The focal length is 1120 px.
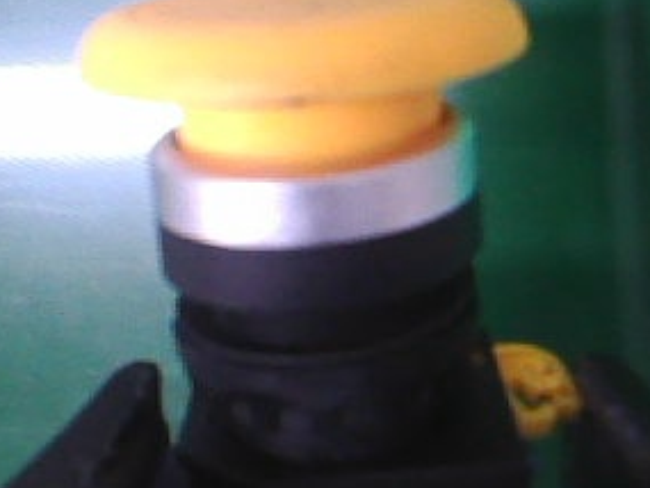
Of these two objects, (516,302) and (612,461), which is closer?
(612,461)

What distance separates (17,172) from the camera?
0.640 ft

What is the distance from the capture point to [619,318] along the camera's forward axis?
182mm

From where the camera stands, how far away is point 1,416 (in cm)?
20.2

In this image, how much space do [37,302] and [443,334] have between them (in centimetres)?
11.7

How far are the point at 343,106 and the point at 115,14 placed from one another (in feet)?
0.086

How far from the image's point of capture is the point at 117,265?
194mm

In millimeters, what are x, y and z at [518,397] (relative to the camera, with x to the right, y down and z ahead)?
(18, 14, 106)

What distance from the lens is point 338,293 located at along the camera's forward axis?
91mm

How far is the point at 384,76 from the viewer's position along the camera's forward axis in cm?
8.8

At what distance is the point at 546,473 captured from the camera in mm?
90

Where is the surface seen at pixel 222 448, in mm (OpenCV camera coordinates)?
(-8, 17, 96)

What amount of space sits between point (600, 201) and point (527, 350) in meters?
0.069

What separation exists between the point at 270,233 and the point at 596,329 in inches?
4.14

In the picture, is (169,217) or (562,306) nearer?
(169,217)

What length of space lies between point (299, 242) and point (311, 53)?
0.015 m

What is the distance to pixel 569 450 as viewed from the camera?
0.308ft

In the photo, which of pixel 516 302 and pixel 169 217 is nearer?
pixel 169 217

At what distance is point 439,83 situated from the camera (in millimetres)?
92

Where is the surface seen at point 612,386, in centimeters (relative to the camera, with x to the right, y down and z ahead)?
(2.7, 1.3, 10.6)
